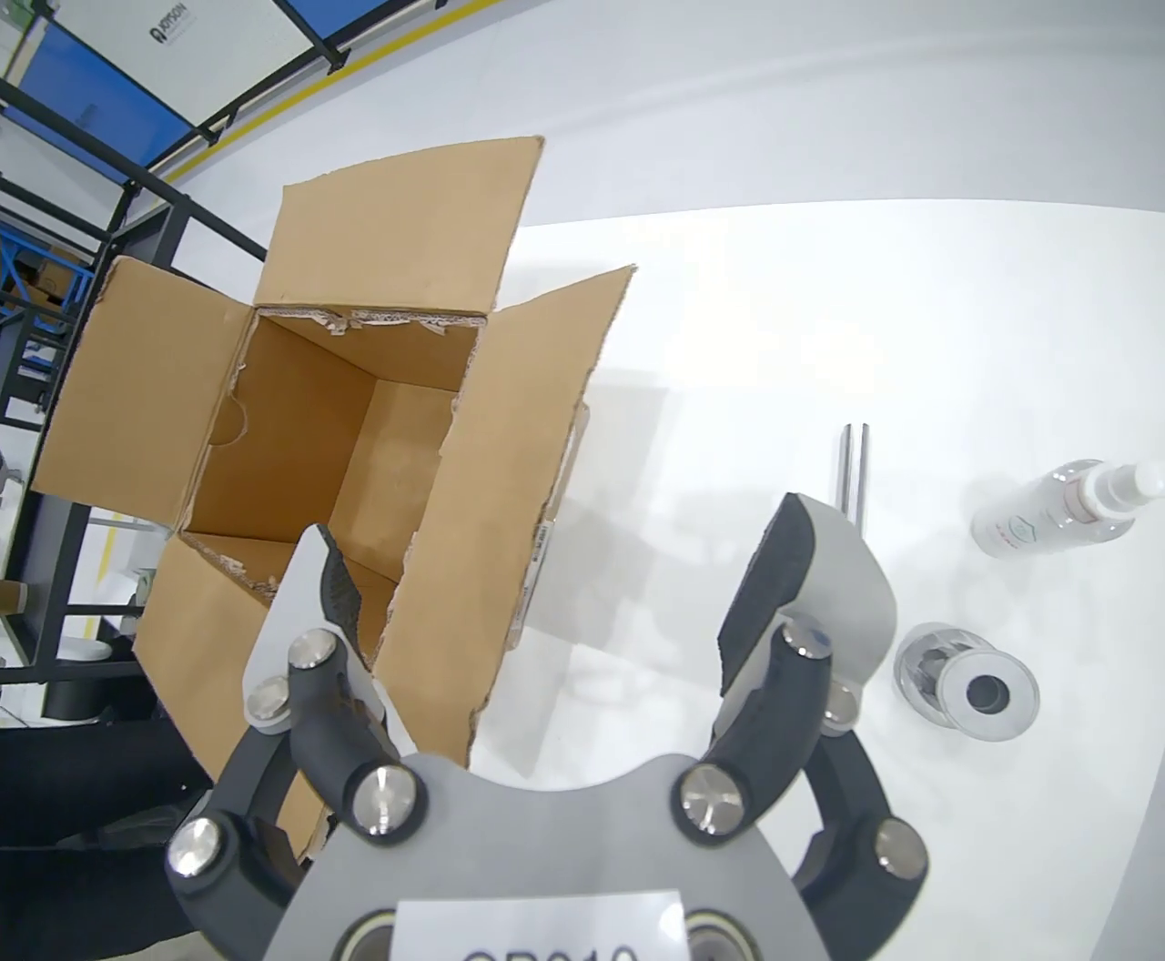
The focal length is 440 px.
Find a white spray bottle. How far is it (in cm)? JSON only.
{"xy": [1047, 513], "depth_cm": 19.1}
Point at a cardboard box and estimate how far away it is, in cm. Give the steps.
Position in the image: (400, 227)
Edge pixels: (203, 763), (405, 155)
Apparent size = √((405 − 203)² + (763 − 155)²) = 641 px
Actual size ≈ 47.0 cm
Distance from the camera = focal length × actual size ÷ apparent size = 440 × 47.0 ÷ 641 = 32.3 cm
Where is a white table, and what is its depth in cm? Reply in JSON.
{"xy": [819, 300], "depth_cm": 34.0}
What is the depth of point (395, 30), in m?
2.06
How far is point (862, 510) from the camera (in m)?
0.30
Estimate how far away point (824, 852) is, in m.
0.07
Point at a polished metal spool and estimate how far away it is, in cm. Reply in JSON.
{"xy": [969, 692], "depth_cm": 21.3}
